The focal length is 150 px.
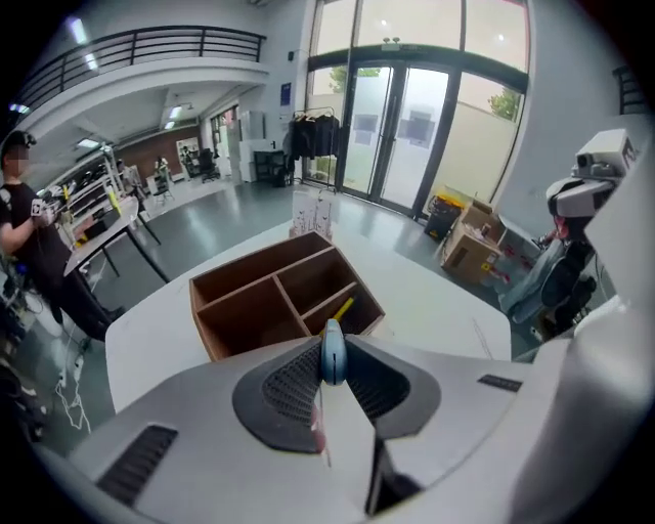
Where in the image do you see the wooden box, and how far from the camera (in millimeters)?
(282, 298), 169 millimeters

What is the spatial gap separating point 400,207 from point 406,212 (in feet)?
0.444

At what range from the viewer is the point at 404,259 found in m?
0.392

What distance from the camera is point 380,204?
264.0 centimetres

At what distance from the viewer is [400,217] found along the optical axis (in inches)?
93.81

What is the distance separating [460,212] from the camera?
1.632 metres

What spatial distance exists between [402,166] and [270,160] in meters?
2.523

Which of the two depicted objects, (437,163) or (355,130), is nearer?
(437,163)

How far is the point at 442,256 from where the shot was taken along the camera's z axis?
170.5cm

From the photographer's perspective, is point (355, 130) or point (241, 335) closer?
point (241, 335)

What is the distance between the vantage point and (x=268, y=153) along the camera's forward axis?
2.650 metres

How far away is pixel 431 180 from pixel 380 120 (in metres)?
1.217

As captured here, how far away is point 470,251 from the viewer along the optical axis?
1263 mm

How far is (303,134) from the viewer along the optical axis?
2142 millimetres

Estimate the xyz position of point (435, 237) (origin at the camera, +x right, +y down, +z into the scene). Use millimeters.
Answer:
(1564, -333, 2019)

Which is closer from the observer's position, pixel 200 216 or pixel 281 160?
pixel 200 216

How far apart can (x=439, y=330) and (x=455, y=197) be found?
99.04 inches

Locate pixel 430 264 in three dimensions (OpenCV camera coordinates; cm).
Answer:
(115.6, 4.8, 159.6)
